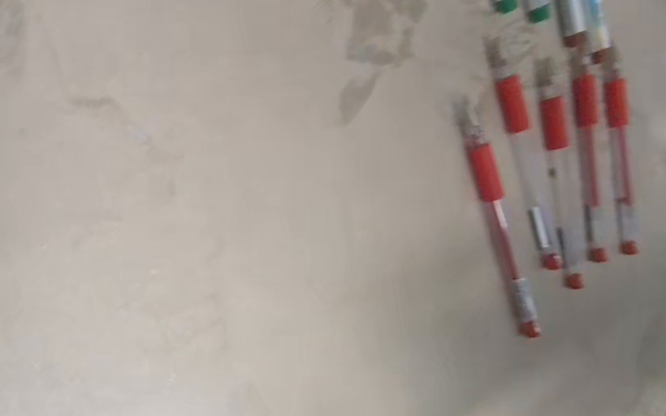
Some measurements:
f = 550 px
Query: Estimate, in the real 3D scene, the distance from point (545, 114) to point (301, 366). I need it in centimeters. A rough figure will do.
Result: The distance is about 24 cm.
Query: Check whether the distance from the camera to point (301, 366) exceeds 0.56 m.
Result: No.
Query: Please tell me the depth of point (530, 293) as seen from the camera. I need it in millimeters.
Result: It's about 387 mm away.
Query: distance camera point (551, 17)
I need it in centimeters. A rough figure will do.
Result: Its depth is about 43 cm.
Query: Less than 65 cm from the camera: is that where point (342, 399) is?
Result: Yes.
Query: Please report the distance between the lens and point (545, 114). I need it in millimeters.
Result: Point (545, 114) sits about 405 mm away.
